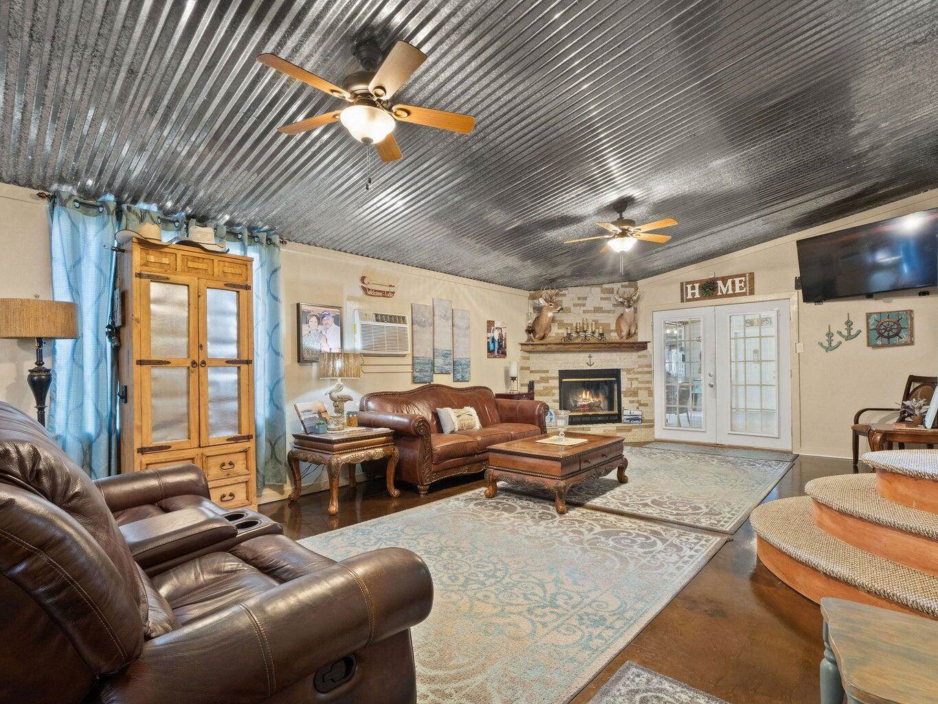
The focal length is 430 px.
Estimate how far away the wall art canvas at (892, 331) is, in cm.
495.6
